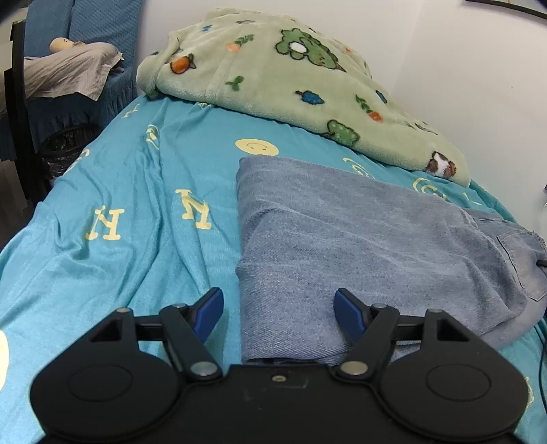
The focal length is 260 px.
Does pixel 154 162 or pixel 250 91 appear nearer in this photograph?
pixel 154 162

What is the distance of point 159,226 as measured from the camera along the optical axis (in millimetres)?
211

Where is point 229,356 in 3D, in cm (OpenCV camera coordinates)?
(-3.3, 8.0, 15.1)

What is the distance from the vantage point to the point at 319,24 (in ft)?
2.674

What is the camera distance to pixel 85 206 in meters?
0.209

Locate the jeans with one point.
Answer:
[342,236]

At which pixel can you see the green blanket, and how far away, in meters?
[274,75], 0.467 meters

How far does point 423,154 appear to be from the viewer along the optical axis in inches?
19.37

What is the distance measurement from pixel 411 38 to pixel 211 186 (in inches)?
51.99

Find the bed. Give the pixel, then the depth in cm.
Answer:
[130,205], 22.6 cm

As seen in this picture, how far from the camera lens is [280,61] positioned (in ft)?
1.561

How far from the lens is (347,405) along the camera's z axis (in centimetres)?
4.6

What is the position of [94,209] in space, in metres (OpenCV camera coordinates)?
(-0.190, -0.025, 0.209)

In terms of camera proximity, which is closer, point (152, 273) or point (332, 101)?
point (152, 273)

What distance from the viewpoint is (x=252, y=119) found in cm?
46.4

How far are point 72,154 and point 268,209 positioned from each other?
0.650m

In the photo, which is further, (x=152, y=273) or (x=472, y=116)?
(x=472, y=116)

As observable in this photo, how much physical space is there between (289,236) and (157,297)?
0.106m

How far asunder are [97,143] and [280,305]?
1.283ft

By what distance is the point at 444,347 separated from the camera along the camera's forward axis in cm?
6.0
